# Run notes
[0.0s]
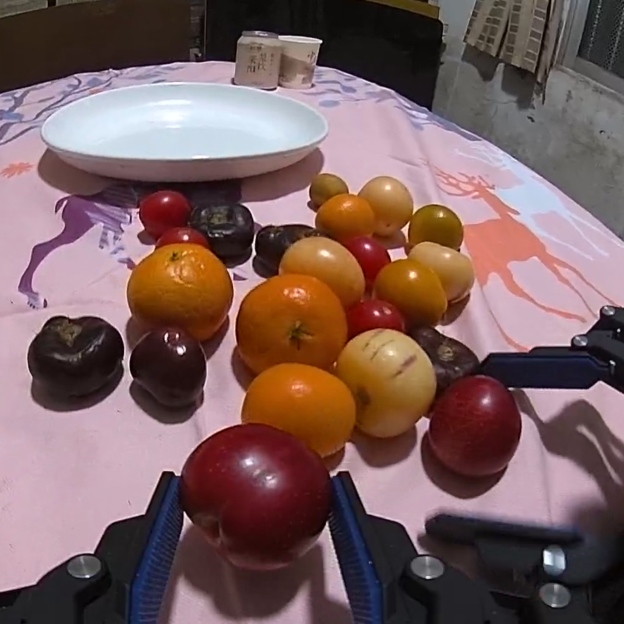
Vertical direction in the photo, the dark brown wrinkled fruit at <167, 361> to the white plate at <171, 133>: up.
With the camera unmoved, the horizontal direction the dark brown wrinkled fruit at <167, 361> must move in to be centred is right.
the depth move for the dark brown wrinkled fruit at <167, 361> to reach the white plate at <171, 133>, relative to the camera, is farther
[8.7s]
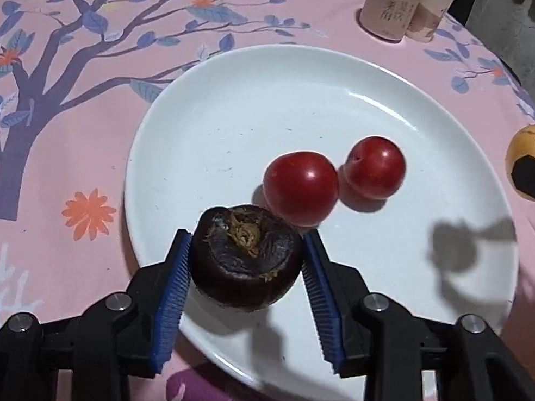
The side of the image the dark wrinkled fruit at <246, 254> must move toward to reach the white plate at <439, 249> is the right.
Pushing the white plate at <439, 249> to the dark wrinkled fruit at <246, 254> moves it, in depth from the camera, closer
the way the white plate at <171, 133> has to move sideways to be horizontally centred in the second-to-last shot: right.
